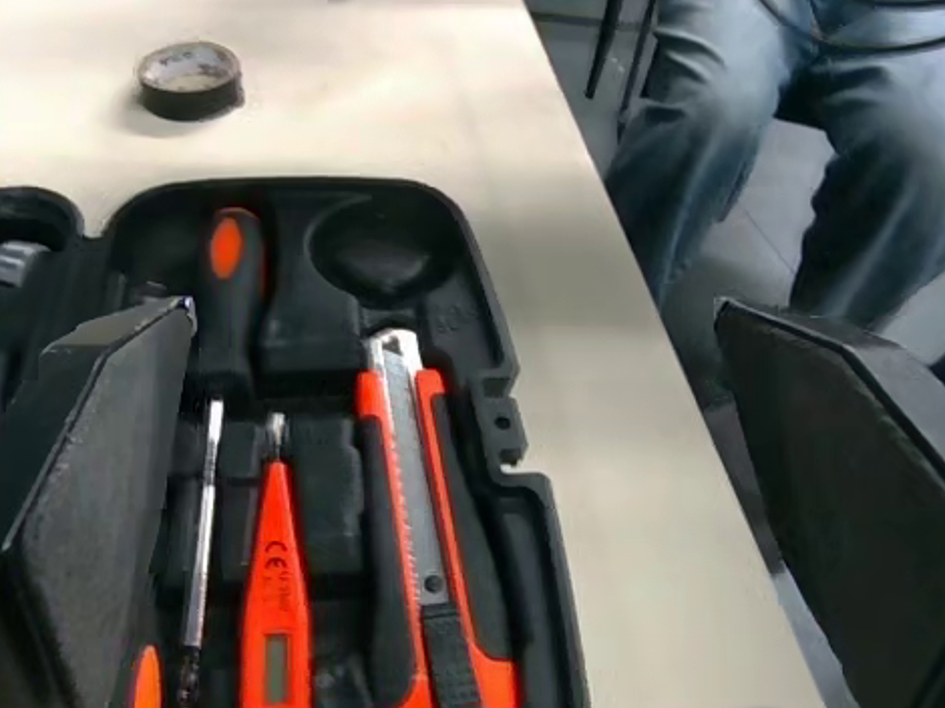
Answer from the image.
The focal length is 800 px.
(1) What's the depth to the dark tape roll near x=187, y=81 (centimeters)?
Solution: The dark tape roll near x=187, y=81 sits about 40.7 cm away.
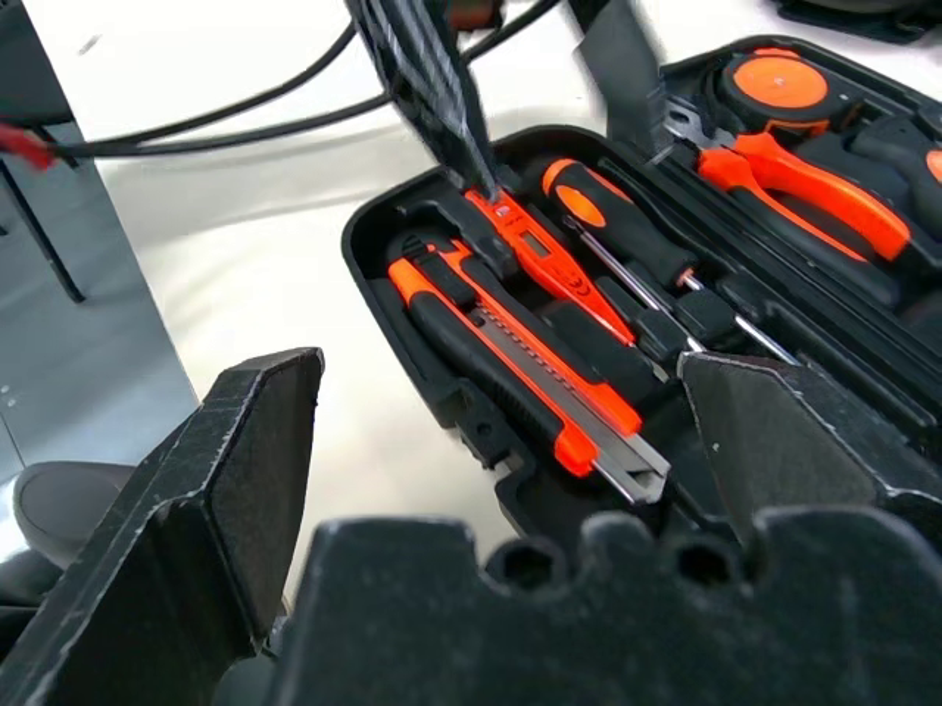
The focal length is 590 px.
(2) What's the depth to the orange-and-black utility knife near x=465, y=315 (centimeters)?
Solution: The orange-and-black utility knife near x=465, y=315 sits about 22.8 cm away.
